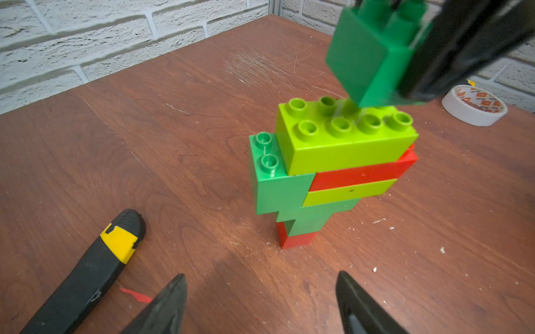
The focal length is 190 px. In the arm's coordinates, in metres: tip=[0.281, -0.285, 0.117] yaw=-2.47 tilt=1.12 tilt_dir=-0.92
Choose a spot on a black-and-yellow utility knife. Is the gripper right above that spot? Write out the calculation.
Black-and-yellow utility knife: at (95, 266)
Where the gripper would land: (260, 300)
Offset right in the image ~ -0.154 m
Offset up in the image ~ 0.023 m
Image right, in the arm's axes = (cos(yaw), sin(yaw)) = (cos(-2.47), sin(-2.47)) = (-0.783, -0.622)
Image up, in the arm's axes = (-sin(yaw), cos(yaw)) = (0.622, -0.783)
Move = offset right * image right + offset up * image up = -0.154 * (-0.783, -0.622) + 0.023 * (0.622, -0.783) = (0.135, 0.078) m
Target = tip + move = (0.281, -0.285) + (0.135, 0.078) = (0.416, -0.207) m
Distance to move = sqrt(0.135**2 + 0.078**2) = 0.156 m
Lined up (within 0.02 m)? 0.156 >= 0.02, so no
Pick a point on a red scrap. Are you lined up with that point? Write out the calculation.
Red scrap: at (136, 295)
Where the gripper would land: (260, 300)
Offset right in the image ~ -0.117 m
Offset up in the image ~ 0.004 m
Image right, in the arm's axes = (cos(yaw), sin(yaw)) = (cos(-2.47), sin(-2.47)) = (-0.783, -0.622)
Image up, in the arm's axes = (-sin(yaw), cos(yaw)) = (0.622, -0.783)
Move = offset right * image right + offset up * image up = -0.117 * (-0.783, -0.622) + 0.004 * (0.622, -0.783) = (0.094, 0.070) m
Target = tip + move = (0.281, -0.285) + (0.094, 0.070) = (0.375, -0.215) m
Distance to move = sqrt(0.094**2 + 0.070**2) = 0.117 m
Lined up (within 0.02 m)? 0.117 >= 0.02, so no
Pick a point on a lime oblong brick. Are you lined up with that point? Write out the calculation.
Lime oblong brick: at (344, 138)
Where the gripper would land: (260, 300)
Offset right in the image ~ 0.033 m
Offset up in the image ~ 0.041 m
Image right, in the arm's axes = (cos(yaw), sin(yaw)) = (cos(-2.47), sin(-2.47)) = (-0.783, -0.622)
Image up, in the arm's axes = (-sin(yaw), cos(yaw)) = (0.622, -0.783)
Move = offset right * image right + offset up * image up = 0.033 * (-0.783, -0.622) + 0.041 * (0.622, -0.783) = (0.000, -0.053) m
Target = tip + move = (0.281, -0.285) + (0.000, -0.053) = (0.281, -0.338) m
Distance to move = sqrt(0.000**2 + (-0.053)**2) = 0.053 m
Lined up (within 0.02 m)? 0.053 >= 0.02, so no
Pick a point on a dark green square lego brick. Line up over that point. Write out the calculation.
Dark green square lego brick: at (368, 55)
Where the gripper would land: (260, 300)
Offset right in the image ~ 0.033 m
Offset up in the image ~ 0.049 m
Image right, in the arm's axes = (cos(yaw), sin(yaw)) = (cos(-2.47), sin(-2.47)) = (-0.783, -0.622)
Image up, in the arm's axes = (-sin(yaw), cos(yaw)) = (0.622, -0.783)
Move = offset right * image right + offset up * image up = 0.033 * (-0.783, -0.622) + 0.049 * (0.622, -0.783) = (0.005, -0.059) m
Target = tip + move = (0.281, -0.285) + (0.005, -0.059) = (0.286, -0.344) m
Distance to move = sqrt(0.005**2 + (-0.059)**2) = 0.059 m
Lined up before the move (within 0.02 m)? 0.059 >= 0.02, so no
